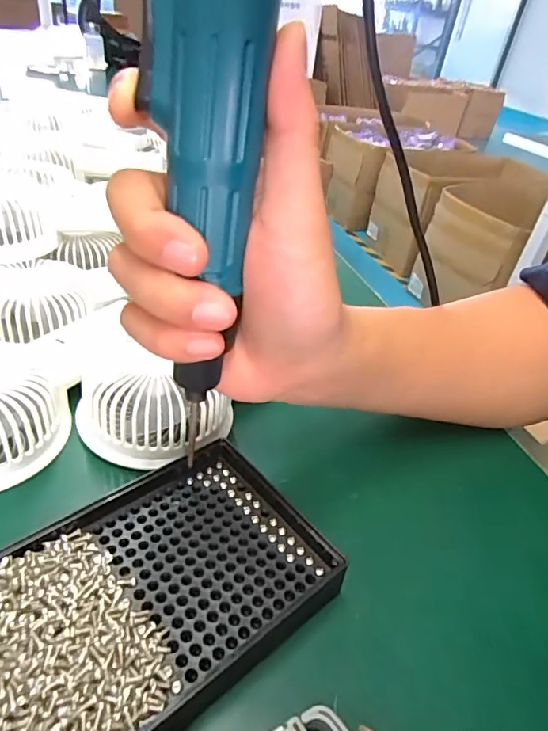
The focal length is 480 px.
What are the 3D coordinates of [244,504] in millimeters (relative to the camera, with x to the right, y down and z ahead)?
(-15, 67, 228)

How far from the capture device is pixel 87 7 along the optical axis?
51.41 inches

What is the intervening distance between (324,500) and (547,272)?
0.194 m

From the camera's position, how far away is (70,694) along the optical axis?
14.8 centimetres

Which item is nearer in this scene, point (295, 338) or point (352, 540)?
point (295, 338)

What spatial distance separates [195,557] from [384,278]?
260.5 cm

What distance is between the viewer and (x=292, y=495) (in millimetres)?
257

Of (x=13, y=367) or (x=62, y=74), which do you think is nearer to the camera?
(x=13, y=367)

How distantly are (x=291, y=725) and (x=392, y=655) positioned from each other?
0.187 ft

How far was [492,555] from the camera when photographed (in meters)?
0.231

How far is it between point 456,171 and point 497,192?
22.3cm

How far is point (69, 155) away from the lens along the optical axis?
488 millimetres

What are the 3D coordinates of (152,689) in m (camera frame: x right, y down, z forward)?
(-0.042, 0.111, 0.159)

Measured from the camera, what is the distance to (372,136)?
259.8cm

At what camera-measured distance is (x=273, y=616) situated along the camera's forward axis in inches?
7.38

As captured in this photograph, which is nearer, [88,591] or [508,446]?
[88,591]

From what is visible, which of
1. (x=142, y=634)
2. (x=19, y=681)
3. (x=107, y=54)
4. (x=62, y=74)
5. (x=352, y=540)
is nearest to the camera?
(x=19, y=681)

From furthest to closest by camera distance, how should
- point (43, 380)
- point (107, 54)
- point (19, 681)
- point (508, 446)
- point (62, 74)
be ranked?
point (107, 54)
point (62, 74)
point (508, 446)
point (43, 380)
point (19, 681)

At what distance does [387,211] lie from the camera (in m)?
2.414

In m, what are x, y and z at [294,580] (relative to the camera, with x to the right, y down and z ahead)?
(0.008, 0.091, 0.201)

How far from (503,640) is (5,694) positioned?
0.187 m

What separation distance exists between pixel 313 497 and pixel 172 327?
132 mm

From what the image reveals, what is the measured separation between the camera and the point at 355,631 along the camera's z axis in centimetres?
20.0
